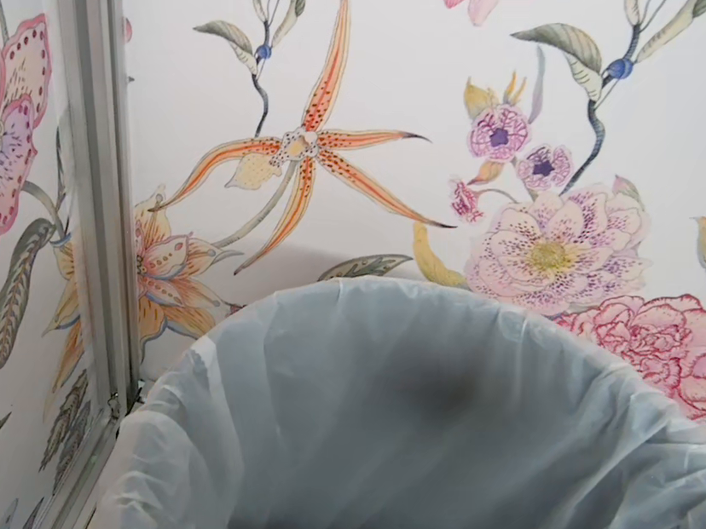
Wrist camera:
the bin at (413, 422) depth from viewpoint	33.2 cm
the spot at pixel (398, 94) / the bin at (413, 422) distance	20.6 cm
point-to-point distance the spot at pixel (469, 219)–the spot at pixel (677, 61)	15.2 cm
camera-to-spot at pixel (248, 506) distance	32.5 cm
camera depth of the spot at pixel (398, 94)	40.6 cm
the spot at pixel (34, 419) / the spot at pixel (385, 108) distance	36.5 cm
